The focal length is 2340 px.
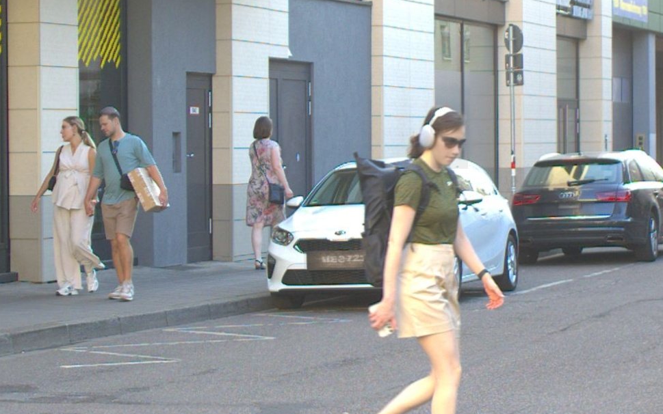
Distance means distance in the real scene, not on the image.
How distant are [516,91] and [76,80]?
19074 millimetres

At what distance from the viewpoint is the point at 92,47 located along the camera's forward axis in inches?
927

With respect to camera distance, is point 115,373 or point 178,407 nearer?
point 178,407

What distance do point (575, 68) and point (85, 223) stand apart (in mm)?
22227

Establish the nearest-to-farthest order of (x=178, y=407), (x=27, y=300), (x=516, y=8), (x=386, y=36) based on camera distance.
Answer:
(x=178, y=407) → (x=27, y=300) → (x=386, y=36) → (x=516, y=8)

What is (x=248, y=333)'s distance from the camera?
2080 centimetres

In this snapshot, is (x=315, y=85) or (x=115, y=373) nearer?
(x=115, y=373)

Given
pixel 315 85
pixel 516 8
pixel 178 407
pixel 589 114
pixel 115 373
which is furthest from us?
pixel 589 114

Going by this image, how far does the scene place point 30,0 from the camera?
2307 cm

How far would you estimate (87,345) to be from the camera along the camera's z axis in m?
18.5

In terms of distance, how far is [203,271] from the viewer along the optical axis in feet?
87.2

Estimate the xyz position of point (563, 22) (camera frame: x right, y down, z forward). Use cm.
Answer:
(415, -329, 4207)

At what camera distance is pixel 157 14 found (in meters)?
26.0

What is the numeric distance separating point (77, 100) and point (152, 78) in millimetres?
2717

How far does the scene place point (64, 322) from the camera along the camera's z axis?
20.0m

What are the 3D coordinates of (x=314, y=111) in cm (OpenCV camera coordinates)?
(-22, -123, 3021)

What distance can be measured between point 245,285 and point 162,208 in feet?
13.9

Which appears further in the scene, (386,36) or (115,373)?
(386,36)

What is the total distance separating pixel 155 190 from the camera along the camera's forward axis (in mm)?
21375

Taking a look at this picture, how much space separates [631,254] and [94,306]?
35.4 ft

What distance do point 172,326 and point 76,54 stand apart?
427 centimetres

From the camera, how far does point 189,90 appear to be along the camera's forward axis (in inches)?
1032

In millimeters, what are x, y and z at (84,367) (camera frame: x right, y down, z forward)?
(-1864, 1206, 17652)
